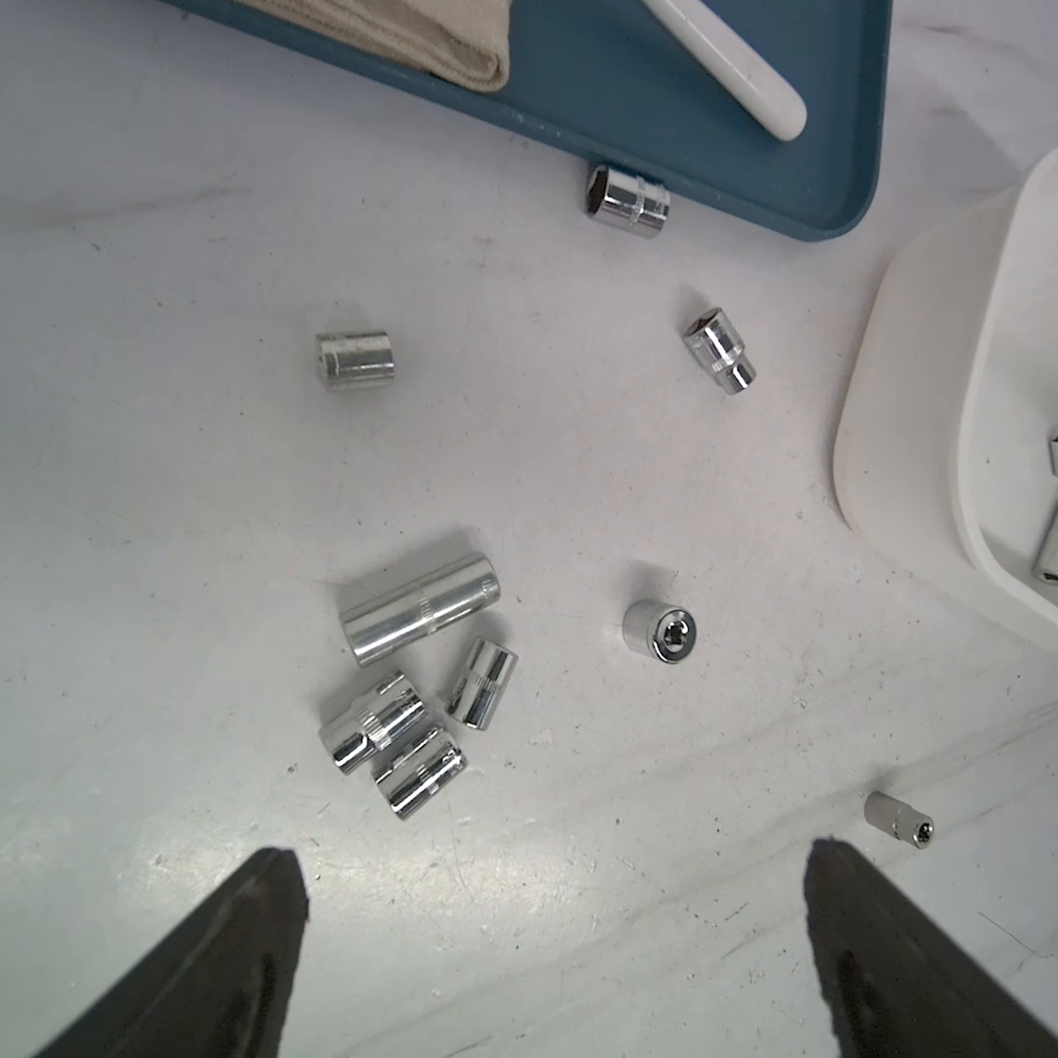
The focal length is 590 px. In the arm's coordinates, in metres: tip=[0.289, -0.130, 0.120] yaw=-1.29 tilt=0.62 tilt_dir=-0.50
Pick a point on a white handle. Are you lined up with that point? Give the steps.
White handle: pixel (757, 85)
Going straight down, the gripper lands at: (388, 693)
Error right in the image ≈ 0.136 m
Error up in the image ≈ 0.199 m
Image right, in the arm's axes = (cos(yaw), sin(yaw)) = (cos(-1.29), sin(-1.29)) = (0.277, -0.961)
Image up, in the arm's axes = (-sin(yaw), cos(yaw)) = (0.961, 0.277)
Move = error right * image right + error up * image up = 0.136 * (0.277, -0.961) + 0.199 * (0.961, 0.277) = (0.229, -0.076) m
New position = tip + move = (0.289, -0.130) + (0.229, -0.076) = (0.518, -0.206) m
Distance to move = sqrt(0.229^2 + (-0.076)^2) = 0.241 m
Lined up (within 0.02 m)? 0.241 >= 0.02, so no
